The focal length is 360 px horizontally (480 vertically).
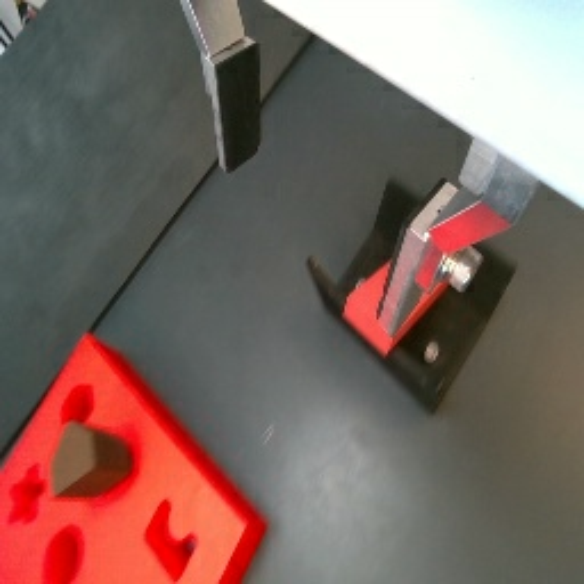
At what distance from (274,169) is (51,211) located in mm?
255

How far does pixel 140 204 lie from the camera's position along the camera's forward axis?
16.79 inches

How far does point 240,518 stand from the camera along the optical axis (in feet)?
0.872

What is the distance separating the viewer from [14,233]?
39.0 centimetres

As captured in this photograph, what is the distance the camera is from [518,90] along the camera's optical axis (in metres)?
0.063

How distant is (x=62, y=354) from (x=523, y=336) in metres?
0.479

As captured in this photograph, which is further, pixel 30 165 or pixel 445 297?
pixel 30 165

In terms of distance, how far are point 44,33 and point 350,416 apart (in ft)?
1.409

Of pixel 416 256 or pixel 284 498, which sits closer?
pixel 416 256

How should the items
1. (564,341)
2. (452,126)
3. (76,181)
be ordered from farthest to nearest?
(76,181) → (452,126) → (564,341)

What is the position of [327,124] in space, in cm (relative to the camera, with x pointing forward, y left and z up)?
(42.0, -5.0, 15.1)

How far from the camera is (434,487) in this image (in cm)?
27.7

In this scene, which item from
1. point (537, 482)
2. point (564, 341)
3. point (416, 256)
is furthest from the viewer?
point (564, 341)

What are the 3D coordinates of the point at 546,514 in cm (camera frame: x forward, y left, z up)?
(25.2, -18.6, -11.7)

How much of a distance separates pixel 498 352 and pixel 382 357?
0.097 meters

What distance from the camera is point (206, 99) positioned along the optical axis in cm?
43.3

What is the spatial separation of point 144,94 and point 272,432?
12.58 inches

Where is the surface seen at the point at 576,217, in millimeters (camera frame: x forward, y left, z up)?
(306, -252, 50)

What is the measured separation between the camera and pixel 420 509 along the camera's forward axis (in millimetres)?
276

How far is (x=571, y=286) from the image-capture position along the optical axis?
0.291 m

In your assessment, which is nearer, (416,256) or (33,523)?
(416,256)

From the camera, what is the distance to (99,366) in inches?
13.74

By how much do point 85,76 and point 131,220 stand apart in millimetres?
125
